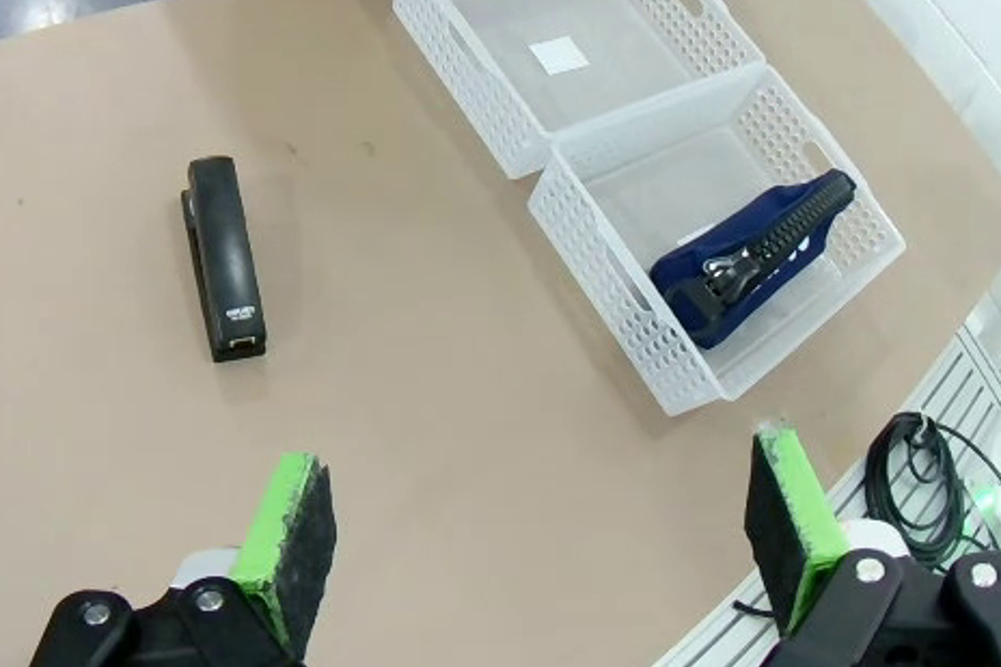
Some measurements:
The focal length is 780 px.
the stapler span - 12 centimetres
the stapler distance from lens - 42 centimetres
